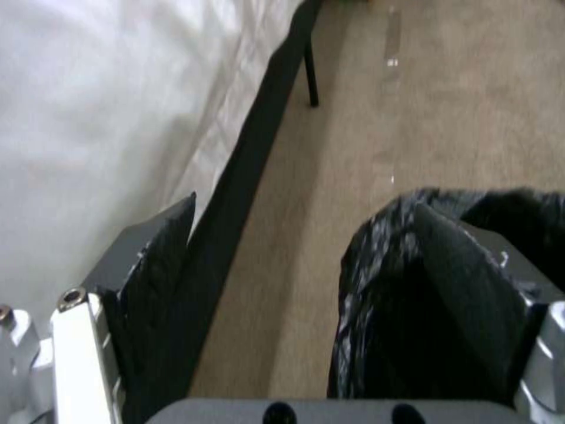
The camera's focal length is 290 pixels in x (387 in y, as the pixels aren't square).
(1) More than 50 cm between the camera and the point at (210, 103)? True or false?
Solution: false
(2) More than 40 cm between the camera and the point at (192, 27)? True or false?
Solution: false
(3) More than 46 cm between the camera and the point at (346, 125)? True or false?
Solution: true
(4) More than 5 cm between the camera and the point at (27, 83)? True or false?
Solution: true
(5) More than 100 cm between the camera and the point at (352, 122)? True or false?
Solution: false
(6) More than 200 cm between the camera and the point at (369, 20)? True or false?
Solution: false
